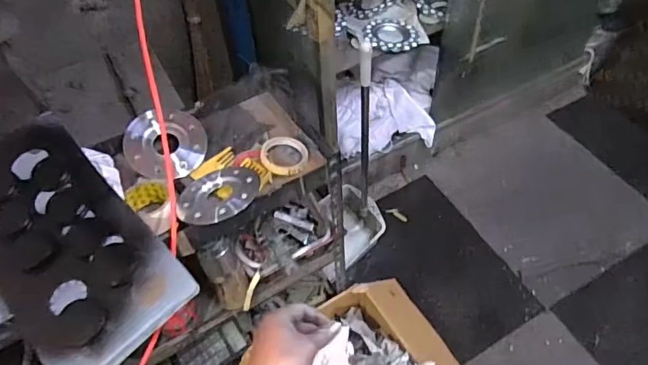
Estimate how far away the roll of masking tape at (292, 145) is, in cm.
93.4
